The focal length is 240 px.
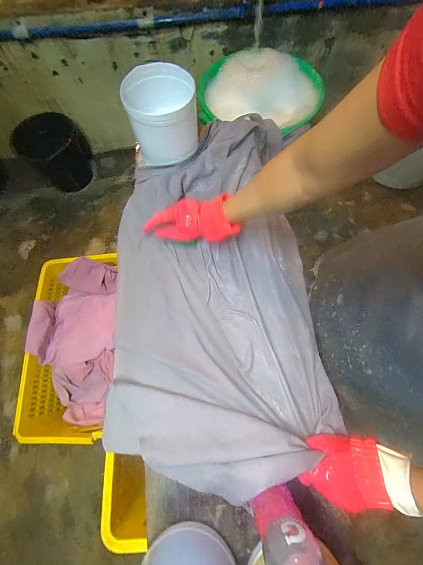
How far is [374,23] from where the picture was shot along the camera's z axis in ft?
3.460

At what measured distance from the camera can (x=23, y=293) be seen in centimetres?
117.5

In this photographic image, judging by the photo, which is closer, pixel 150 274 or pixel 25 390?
pixel 150 274

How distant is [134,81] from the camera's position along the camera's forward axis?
515 mm

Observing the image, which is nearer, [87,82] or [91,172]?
[87,82]

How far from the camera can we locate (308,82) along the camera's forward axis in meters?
0.918

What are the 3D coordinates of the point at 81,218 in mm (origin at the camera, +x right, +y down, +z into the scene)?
(-702, -346, 1312)

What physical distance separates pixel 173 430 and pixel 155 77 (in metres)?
0.717

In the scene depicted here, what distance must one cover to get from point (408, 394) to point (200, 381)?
1.220 feet

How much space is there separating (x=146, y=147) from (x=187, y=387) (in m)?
0.520

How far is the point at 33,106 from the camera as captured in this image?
1.200 metres

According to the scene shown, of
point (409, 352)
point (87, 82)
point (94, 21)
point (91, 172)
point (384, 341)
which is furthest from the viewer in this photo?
point (91, 172)

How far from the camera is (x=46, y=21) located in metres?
0.874

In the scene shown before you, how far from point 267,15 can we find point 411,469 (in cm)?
134.6

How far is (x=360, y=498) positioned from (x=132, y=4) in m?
1.459

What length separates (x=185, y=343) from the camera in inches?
19.35

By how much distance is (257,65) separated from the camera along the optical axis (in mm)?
924

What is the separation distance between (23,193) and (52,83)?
582 mm

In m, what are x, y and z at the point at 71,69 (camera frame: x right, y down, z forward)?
(-0.615, -0.931, 1.063)

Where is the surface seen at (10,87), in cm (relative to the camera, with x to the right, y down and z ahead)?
(-91.7, -88.4, 110.5)

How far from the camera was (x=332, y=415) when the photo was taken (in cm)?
43.0

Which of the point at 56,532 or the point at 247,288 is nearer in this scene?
the point at 247,288

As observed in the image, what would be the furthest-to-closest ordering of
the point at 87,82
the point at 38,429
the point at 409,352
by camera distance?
the point at 87,82
the point at 38,429
the point at 409,352
